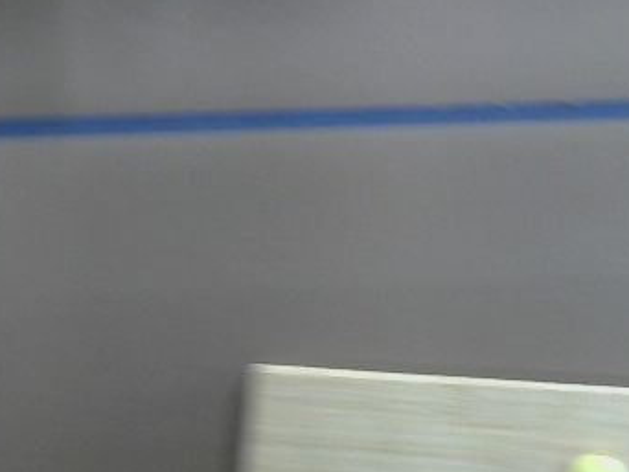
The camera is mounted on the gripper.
How far is the point at (x=131, y=423) from the point at (x=287, y=96) in mm?
roughly 177 mm

Find the depth of the point at (x=267, y=94). [mm]
roughly 423 mm

Range to the point at (x=525, y=129) in mm?
roughly 433 mm

Estimate how far from the lens the point at (x=287, y=96) is. [mm]
roughly 424 mm

The point at (x=525, y=129) from the point at (x=194, y=144), distance in mm?
roughly 162 mm

What is the depth value of the point at (x=194, y=144) in mm?
roughly 418 mm

